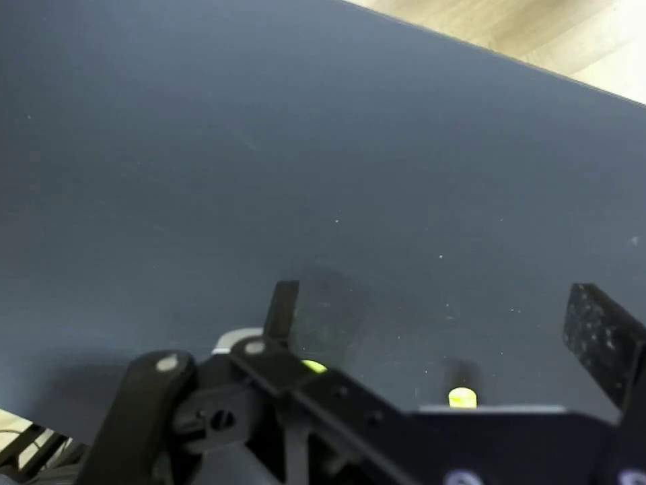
<question>Distance from camera: which is greater, point (638, 50) or point (511, 193)?
A) point (511, 193)
B) point (638, 50)</question>
<answer>B)</answer>
<question>point (109, 172) vs point (577, 248), which is further away
A) point (577, 248)
B) point (109, 172)</question>
<answer>B)</answer>
<question>Answer this for the image: point (496, 439) closer to the camera than point (378, 30)?
A) Yes
B) No</question>
<answer>A)</answer>
<question>how far point (577, 248) from point (212, 207)
A) 27.8 inches
B) 8.9 inches
C) 15.8 inches</question>
<answer>C)</answer>
